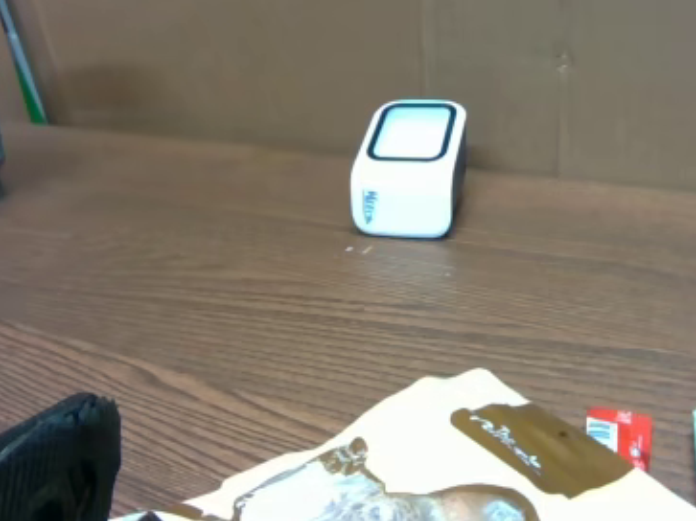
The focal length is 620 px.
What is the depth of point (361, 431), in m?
0.316
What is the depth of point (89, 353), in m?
0.424
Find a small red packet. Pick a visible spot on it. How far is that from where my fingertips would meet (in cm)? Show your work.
Where the fingertips would meet: at (418, 428), depth: about 9.5 cm
Small red packet: at (620, 430), depth: about 32.7 cm
Ahead = object depth - fingertip depth = 32.7 - 9.5 = 23.2 cm
Right of the fingertips: about 10.6 cm
Down from the fingertips: about 8.6 cm
Total distance = sqrt(ahead^2 + right^2 + down^2) = sqrt(23.2^2 + 10.6^2 + 8.6^2) = 26.9 cm
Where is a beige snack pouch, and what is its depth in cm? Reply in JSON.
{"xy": [457, 470], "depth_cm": 28.3}
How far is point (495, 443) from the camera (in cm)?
29.7
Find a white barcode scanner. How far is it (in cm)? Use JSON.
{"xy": [407, 181], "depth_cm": 52.6}
